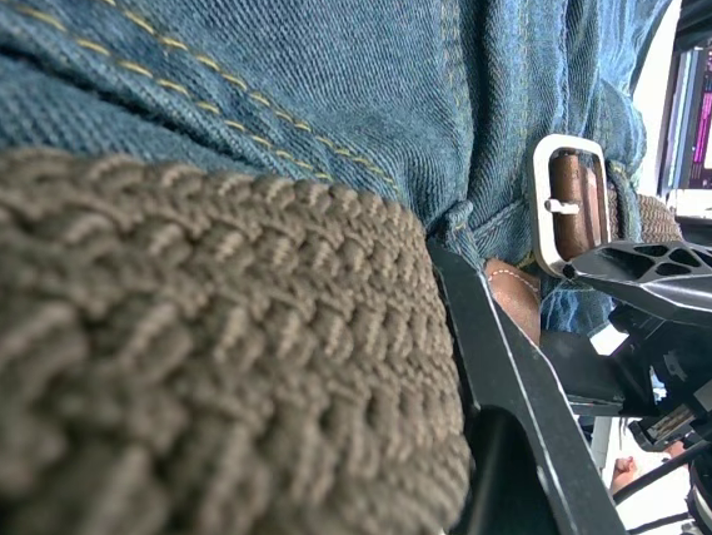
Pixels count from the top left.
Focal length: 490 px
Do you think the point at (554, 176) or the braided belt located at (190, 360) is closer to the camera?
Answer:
The braided belt located at (190, 360)
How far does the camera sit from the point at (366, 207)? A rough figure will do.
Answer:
6 cm
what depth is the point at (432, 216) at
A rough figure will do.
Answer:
10 cm
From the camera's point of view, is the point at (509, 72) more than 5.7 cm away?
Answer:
Yes
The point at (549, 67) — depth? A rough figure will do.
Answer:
13 cm
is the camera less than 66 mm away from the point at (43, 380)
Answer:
Yes
